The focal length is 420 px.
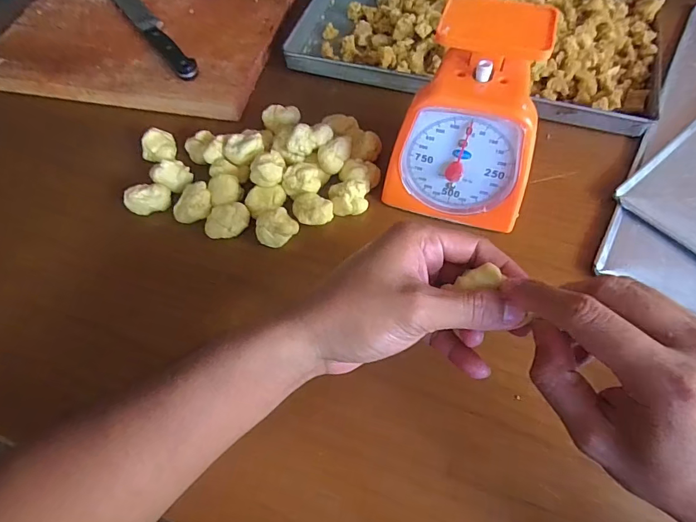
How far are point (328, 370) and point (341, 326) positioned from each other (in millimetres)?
53

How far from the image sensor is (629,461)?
0.636 feet

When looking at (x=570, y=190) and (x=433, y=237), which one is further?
(x=570, y=190)

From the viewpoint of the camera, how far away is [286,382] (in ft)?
0.81

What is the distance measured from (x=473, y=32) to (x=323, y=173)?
0.599 feet

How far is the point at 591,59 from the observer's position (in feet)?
1.54

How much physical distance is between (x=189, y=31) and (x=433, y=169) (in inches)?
15.23

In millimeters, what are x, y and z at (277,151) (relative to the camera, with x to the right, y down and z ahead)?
(-71, -108, 414)

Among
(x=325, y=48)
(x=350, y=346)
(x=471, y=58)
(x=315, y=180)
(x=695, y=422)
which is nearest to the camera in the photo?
(x=695, y=422)

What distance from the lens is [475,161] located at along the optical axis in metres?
0.35

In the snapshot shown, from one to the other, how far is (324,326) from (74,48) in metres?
0.55

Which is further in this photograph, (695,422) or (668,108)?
(668,108)

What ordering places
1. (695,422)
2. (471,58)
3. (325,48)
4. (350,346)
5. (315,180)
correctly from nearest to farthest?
1. (695,422)
2. (350,346)
3. (471,58)
4. (315,180)
5. (325,48)

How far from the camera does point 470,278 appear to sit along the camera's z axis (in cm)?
24.9

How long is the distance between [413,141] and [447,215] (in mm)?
79

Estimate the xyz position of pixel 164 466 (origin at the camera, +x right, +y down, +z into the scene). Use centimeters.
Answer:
(-10.6, 11.9, 23.6)

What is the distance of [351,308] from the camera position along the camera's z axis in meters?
0.22

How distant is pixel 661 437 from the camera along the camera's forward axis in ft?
0.59

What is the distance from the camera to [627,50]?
490 mm

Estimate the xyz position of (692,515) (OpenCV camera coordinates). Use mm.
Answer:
(153, 114, 190)

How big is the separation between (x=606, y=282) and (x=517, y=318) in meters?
0.05

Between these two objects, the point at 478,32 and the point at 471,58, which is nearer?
the point at 478,32

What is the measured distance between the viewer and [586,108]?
1.473 feet
